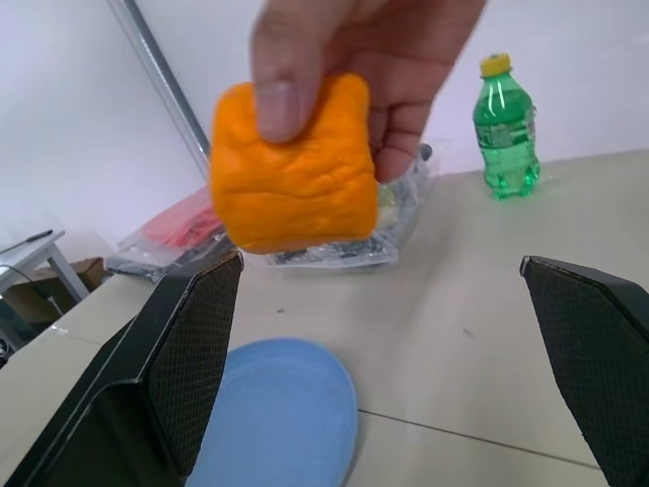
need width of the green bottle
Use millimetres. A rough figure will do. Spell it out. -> sixty-eight millimetres
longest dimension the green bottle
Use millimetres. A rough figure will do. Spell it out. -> one hundred sixty-six millimetres
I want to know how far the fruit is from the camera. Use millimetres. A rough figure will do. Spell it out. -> one hundred twenty-six millimetres
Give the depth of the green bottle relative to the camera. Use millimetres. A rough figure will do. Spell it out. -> four hundred sixty-seven millimetres
